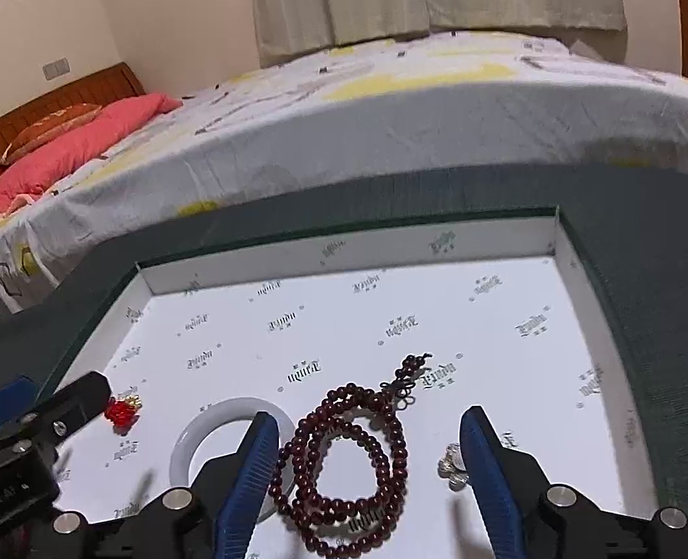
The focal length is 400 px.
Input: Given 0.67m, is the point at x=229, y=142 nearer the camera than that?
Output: yes
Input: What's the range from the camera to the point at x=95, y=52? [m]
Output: 1.627m
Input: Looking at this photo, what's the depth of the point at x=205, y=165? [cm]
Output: 52.7cm
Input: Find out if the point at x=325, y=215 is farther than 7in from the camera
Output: yes
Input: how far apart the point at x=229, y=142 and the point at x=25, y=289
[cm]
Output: 70.7cm
